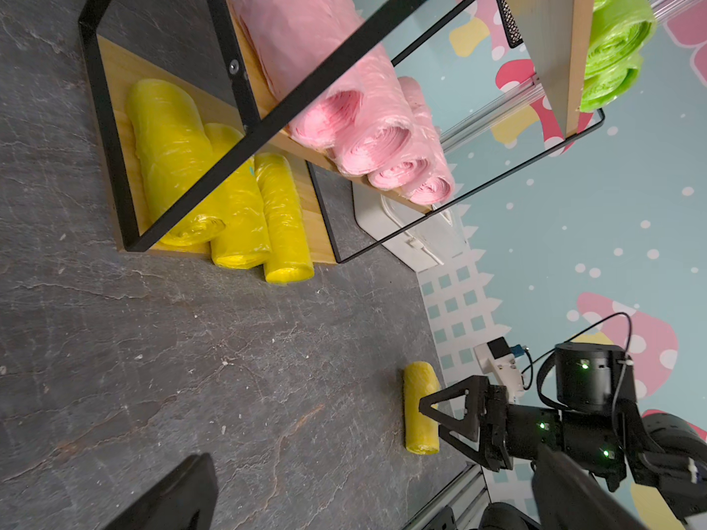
In 'the green roll located at (625, 21) is ___ the camera than the stray yellow roll located at (420, 385)', which phrase, farther from or closer to, would make the sentence wrong?
farther from
Cutting a taut straight cable from the camera to each object, which object, the green roll located at (625, 21) or the stray yellow roll located at (420, 385), gets the shorter cable?
the green roll
When pixel columns are numbered from the left, which object has the smaller column index, the stray yellow roll located at (420, 385) or the green roll located at (625, 21)?
the stray yellow roll
For the quickest grab of the green roll located at (625, 21), should the gripper parked at the right or left edge of the picture be used?
right
